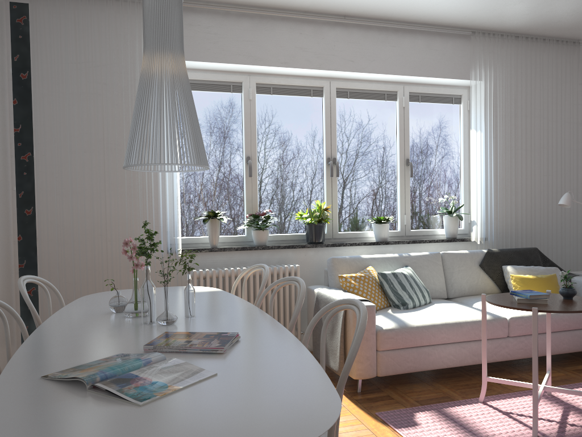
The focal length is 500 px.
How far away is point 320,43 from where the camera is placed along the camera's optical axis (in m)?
4.38

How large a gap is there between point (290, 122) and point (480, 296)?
227cm

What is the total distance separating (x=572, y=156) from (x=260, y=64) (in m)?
3.29

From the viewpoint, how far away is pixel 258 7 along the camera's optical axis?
4.16m

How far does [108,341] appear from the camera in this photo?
1.77m

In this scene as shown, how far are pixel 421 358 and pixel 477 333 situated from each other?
471 millimetres

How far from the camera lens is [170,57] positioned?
1675mm

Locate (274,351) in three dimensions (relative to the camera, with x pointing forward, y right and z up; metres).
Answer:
(1.60, -0.05, -0.39)

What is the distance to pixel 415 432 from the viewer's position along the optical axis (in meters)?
2.73

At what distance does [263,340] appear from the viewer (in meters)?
1.74

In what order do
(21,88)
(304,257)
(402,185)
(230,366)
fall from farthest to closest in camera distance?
(402,185), (304,257), (21,88), (230,366)

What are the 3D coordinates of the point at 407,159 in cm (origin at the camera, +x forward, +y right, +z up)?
(488, 112, 65)

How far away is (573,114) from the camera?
508 centimetres

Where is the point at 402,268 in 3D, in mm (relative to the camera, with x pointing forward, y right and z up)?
(4117, 908, -339)

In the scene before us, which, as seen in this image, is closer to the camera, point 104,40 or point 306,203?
point 104,40

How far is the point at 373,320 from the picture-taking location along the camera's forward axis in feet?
10.9

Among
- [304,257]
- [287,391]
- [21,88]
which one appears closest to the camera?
[287,391]

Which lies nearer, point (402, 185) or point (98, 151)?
point (98, 151)

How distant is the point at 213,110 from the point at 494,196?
2774mm

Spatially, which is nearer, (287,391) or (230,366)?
(287,391)

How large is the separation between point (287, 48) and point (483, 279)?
2623mm

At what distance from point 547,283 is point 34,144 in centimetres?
418

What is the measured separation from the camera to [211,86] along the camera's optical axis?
14.3ft
